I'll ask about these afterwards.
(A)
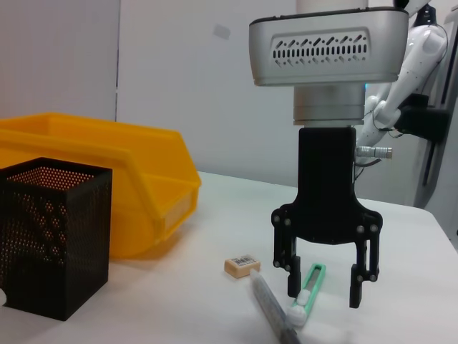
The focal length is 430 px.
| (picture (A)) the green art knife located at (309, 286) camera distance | 17.1 inches |
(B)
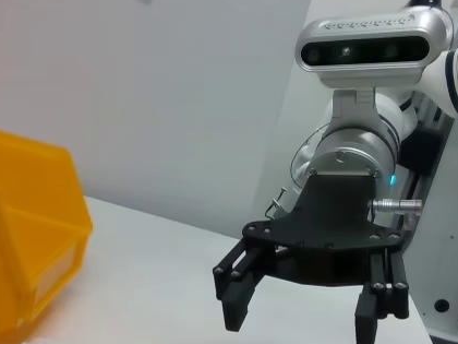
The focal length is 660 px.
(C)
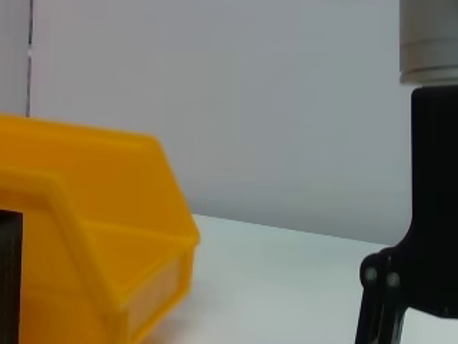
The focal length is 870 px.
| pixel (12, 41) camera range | 33.4 inches |
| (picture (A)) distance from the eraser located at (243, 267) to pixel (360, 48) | 10.2 inches |
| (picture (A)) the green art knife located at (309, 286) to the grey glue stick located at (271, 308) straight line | 2.8 inches |
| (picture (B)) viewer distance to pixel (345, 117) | 19.4 inches |
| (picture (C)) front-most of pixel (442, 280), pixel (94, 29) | Pixel (442, 280) |
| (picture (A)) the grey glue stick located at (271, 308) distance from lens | 14.9 inches |
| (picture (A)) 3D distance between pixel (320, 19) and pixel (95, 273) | 10.9 inches |
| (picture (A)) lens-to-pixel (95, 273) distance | 15.2 inches |
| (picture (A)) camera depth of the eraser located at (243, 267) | 17.6 inches |
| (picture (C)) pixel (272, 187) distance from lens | 34.1 inches |
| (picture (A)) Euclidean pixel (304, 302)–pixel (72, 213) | 8.4 inches |
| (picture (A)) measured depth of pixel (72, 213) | 13.1 inches |
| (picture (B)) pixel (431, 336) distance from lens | 82.0 inches |
